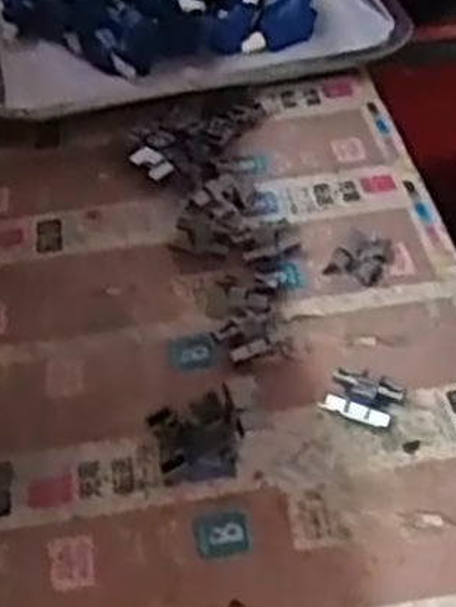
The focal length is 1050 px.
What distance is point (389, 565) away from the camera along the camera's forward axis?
367mm

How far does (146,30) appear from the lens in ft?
2.07

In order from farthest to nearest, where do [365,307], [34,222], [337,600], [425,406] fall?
1. [34,222]
2. [365,307]
3. [425,406]
4. [337,600]

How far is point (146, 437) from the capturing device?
417 millimetres

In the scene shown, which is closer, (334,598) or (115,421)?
(334,598)

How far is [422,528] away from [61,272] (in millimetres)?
215

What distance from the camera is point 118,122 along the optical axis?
1.890ft

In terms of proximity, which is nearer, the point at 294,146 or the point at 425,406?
the point at 425,406

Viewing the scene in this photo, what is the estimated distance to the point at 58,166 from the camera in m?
0.57

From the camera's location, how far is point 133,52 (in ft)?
2.02

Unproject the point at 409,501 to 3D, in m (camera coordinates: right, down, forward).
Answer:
(0.067, 0.073, 0.388)

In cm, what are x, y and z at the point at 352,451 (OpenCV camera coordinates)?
(4.8, 5.7, 40.5)

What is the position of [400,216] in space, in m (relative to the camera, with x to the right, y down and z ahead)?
(0.084, -0.042, 0.510)

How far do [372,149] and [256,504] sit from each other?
0.760 feet

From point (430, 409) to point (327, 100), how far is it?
234 mm

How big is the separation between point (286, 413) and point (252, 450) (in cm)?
2.3

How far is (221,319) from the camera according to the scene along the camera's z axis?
461 millimetres

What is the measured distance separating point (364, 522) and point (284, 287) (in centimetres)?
13.1

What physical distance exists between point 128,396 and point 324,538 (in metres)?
0.11

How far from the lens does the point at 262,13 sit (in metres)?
0.64

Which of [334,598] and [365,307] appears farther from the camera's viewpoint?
[365,307]

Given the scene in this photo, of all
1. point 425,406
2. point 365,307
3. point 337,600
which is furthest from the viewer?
point 365,307

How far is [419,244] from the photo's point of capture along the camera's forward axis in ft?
1.61
